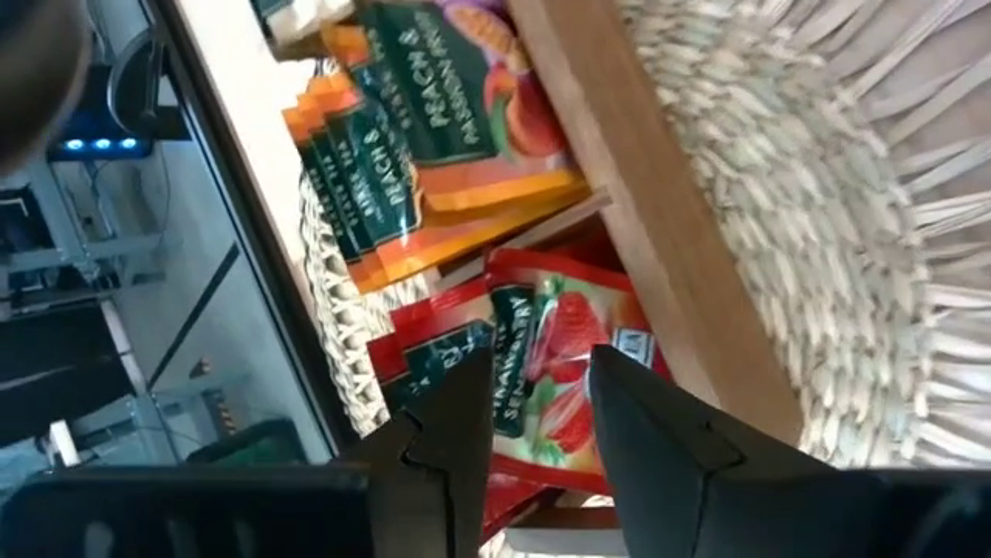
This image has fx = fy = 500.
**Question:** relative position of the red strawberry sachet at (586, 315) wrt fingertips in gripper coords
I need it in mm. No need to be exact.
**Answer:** Right 14 millimetres, then up 0 millimetres, then forward 30 millimetres

